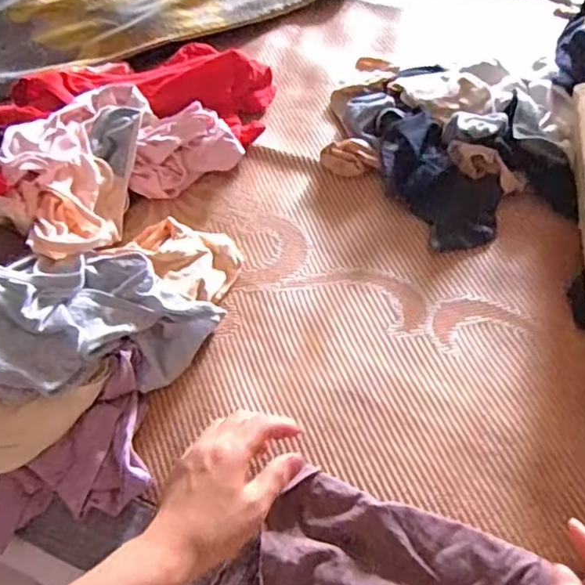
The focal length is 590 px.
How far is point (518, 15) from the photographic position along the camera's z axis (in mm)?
884

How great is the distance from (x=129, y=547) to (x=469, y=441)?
1.000 ft

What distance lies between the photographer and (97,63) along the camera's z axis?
84.5cm

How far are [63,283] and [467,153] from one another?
468 mm

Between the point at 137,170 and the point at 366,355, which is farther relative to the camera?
the point at 137,170

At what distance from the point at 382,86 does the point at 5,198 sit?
493 millimetres

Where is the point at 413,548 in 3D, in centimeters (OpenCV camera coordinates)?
(9.6, 20.2, 49.0)

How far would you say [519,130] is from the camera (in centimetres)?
70.3

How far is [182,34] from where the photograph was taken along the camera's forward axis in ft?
2.862

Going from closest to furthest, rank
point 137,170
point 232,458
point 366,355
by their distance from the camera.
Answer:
point 232,458 < point 366,355 < point 137,170

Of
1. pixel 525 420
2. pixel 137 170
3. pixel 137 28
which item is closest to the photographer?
pixel 525 420

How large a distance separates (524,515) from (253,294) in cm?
32.3

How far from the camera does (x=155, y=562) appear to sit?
39.9 centimetres

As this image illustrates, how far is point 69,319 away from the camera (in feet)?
1.704

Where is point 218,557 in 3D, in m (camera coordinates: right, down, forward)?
(-0.051, 0.180, 0.420)

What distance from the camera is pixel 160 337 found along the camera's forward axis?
0.577 metres

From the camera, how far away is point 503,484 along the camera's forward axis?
525 millimetres

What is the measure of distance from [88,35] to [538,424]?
0.802 meters

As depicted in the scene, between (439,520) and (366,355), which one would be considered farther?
(366,355)

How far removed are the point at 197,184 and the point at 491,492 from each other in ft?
1.524

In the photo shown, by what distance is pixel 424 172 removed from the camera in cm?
70.2

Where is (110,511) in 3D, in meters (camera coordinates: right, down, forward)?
(-0.156, 0.186, 0.521)
